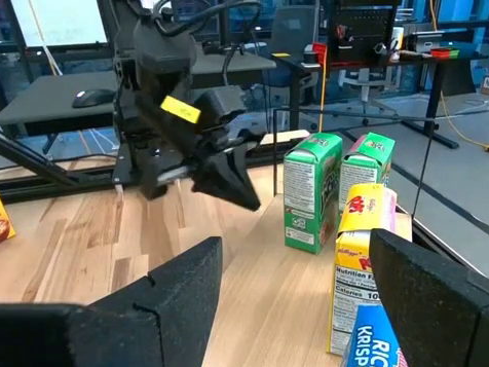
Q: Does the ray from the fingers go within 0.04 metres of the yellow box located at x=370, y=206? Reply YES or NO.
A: NO.
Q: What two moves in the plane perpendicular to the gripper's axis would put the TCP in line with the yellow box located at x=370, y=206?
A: 0.065 metres right, 0.043 metres down.
